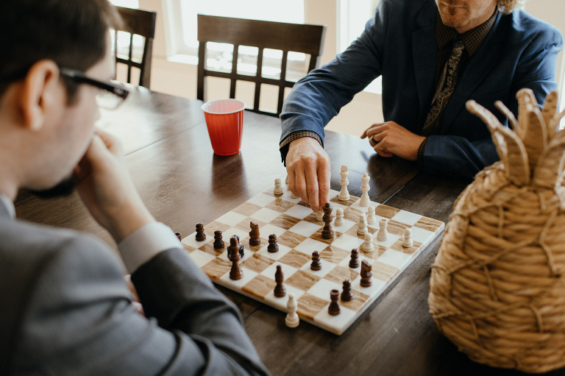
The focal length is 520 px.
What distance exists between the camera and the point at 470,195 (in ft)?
2.65

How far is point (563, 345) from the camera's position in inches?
31.0

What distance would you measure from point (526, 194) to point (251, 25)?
1755 millimetres

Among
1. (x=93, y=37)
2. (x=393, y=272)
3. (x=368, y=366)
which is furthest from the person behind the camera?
(x=393, y=272)

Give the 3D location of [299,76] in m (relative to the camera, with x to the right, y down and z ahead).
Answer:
(0.12, -0.83, 3.88)

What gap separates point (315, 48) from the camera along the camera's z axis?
2123mm

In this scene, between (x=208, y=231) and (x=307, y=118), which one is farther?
(x=307, y=118)

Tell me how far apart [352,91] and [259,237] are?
1.00 metres

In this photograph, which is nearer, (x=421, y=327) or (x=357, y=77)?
(x=421, y=327)

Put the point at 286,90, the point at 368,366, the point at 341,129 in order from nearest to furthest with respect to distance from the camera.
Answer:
1. the point at 368,366
2. the point at 341,129
3. the point at 286,90

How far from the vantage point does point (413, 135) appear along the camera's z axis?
167cm

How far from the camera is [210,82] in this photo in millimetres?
4316

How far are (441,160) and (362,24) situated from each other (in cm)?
222

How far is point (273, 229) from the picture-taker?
1284mm

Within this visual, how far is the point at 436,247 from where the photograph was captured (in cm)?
120

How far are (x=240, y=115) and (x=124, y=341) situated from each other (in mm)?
1159

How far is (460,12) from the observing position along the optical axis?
5.36 feet

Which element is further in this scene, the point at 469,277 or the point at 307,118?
the point at 307,118

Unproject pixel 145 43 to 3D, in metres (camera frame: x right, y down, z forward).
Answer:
(-0.66, -0.70, 2.51)

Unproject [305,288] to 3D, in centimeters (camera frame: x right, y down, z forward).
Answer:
(5, 20, 106)

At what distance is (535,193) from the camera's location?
2.41ft

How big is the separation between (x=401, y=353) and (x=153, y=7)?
400 centimetres

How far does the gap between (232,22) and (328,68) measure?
0.57 meters
